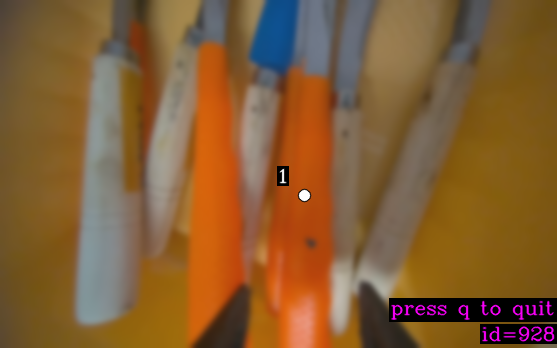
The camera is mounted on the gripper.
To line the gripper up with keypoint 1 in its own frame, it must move 3.7 cm up.
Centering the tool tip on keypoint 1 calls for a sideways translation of 0.5 cm right.
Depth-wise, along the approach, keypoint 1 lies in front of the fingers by 2.2 cm.
